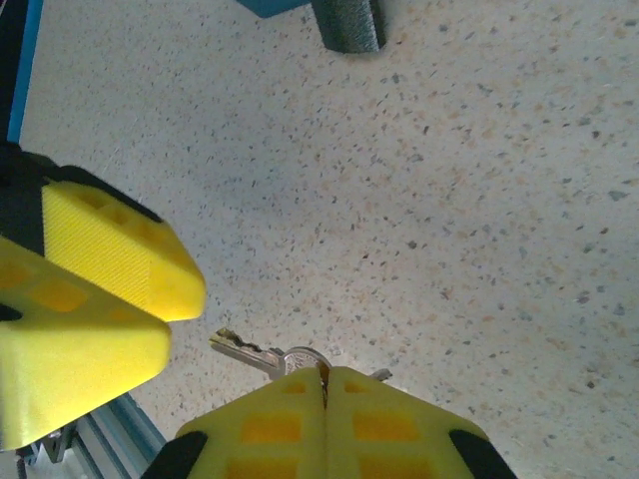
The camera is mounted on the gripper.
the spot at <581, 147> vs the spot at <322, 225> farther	The spot at <322, 225>.
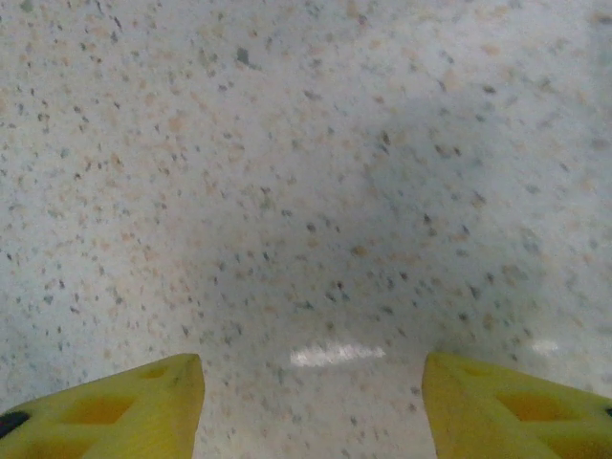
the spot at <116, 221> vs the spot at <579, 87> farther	The spot at <116, 221>.
